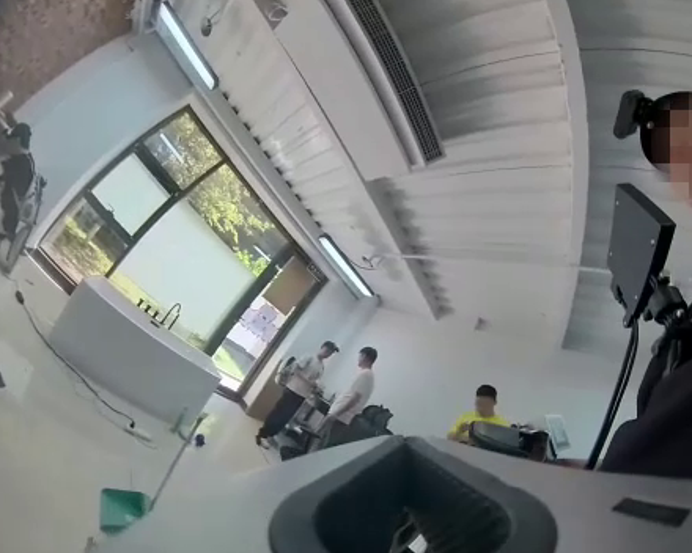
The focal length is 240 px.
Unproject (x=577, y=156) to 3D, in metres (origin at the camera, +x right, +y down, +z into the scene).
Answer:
(1.975, -1.219, 1.408)

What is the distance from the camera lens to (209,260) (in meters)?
5.246

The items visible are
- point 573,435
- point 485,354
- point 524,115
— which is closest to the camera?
point 524,115

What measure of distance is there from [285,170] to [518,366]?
6421mm

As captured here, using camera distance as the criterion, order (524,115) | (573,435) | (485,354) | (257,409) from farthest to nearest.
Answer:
(257,409) > (485,354) > (573,435) > (524,115)

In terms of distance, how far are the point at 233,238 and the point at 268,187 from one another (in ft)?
4.488

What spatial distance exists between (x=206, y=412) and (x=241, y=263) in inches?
142.27

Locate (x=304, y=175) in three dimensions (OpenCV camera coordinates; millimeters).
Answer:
(-891, -2059, 4866)

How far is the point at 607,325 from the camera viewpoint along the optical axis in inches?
93.39

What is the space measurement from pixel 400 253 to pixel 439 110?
251.1cm

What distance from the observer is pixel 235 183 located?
5.422m

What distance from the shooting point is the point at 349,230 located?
17.624ft

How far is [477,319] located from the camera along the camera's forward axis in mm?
4770

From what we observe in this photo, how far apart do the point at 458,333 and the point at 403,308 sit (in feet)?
6.032

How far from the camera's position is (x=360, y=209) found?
4.602m

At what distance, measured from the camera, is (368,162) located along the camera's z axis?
9.630ft

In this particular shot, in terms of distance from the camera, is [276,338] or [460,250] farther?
[276,338]

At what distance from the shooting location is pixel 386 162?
2770 millimetres

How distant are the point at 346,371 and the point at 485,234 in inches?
188.88

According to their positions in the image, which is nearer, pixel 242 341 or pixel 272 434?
pixel 272 434

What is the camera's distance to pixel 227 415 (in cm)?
518.4

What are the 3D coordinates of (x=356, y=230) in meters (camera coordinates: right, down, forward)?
(0.206, -1.013, 5.223)

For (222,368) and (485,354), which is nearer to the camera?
(485,354)
